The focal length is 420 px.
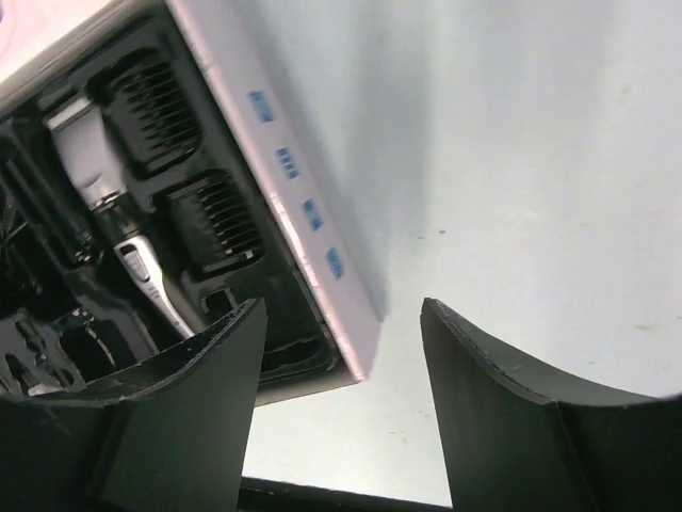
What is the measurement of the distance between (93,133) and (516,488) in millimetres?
240

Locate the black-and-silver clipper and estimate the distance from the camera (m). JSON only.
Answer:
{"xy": [102, 192], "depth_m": 0.226}

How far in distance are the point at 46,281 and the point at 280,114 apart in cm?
19.0

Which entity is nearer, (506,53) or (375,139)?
(506,53)

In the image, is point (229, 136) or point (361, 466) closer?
point (229, 136)

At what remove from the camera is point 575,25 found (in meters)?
0.20

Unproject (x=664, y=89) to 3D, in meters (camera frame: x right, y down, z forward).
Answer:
(0.147, -0.077, 0.195)

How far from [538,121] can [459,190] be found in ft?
0.17

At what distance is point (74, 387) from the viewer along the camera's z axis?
282 mm

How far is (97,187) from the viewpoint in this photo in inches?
8.90

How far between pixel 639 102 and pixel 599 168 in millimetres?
33

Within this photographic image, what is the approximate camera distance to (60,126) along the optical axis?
22.5 centimetres

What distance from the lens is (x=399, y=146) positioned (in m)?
0.23

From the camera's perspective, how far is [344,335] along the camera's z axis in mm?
206

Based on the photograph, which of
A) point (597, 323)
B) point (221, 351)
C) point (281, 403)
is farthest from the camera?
point (281, 403)

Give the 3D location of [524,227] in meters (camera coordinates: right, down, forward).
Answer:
(0.096, -0.015, 0.231)

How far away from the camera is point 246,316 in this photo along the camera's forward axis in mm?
126

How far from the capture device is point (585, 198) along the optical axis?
0.22m
